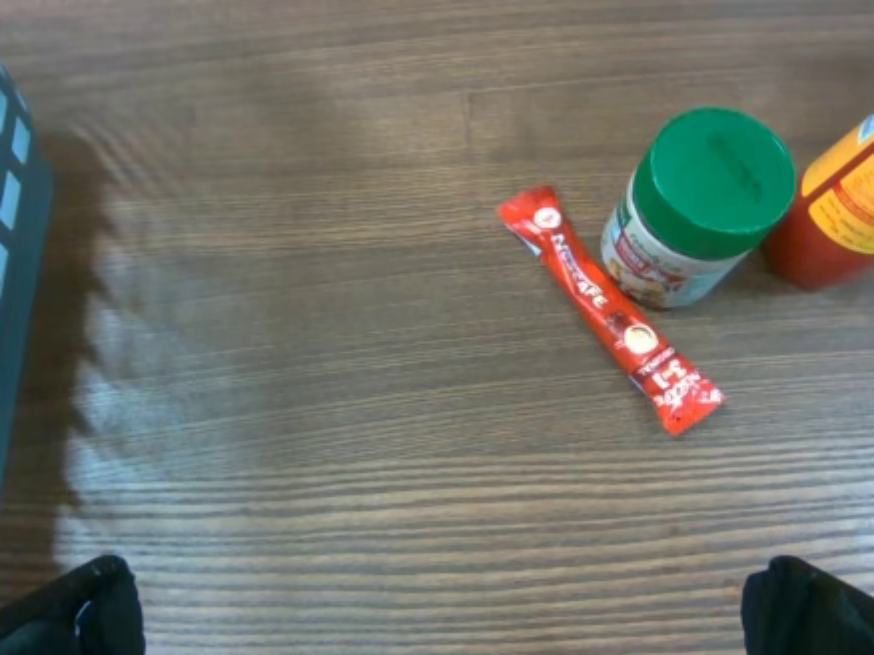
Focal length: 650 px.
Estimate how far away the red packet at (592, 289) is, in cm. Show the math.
Physical span ~ 15.5 cm
Opposite edges: (517, 198), (702, 421)
Apparent span = sqrt((702 - 517)**2 + (421 - 198)**2) = 290 px
Distance from the camera = focal length * physical span / apparent span = 650 * 15.5 / 290 = 34.7 cm
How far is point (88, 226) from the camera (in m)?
0.358
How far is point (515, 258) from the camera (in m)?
0.359
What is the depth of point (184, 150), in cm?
37.5
